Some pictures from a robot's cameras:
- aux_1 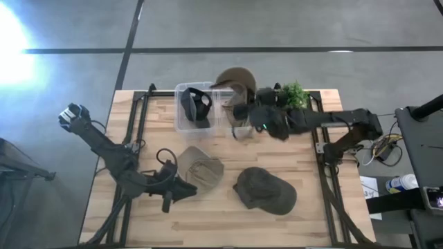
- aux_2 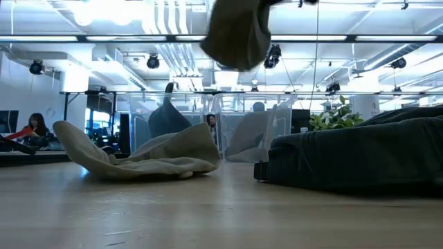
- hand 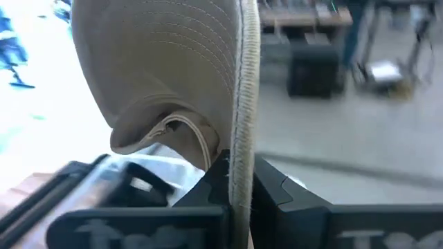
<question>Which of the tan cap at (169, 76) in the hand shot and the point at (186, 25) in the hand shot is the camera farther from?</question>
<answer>tan cap at (169, 76) in the hand shot</answer>
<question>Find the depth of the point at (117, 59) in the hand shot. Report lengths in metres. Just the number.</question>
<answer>0.164</answer>
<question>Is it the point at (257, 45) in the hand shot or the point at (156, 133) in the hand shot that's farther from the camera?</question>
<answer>point at (156, 133) in the hand shot</answer>
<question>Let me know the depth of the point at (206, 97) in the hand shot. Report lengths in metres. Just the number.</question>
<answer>0.154</answer>
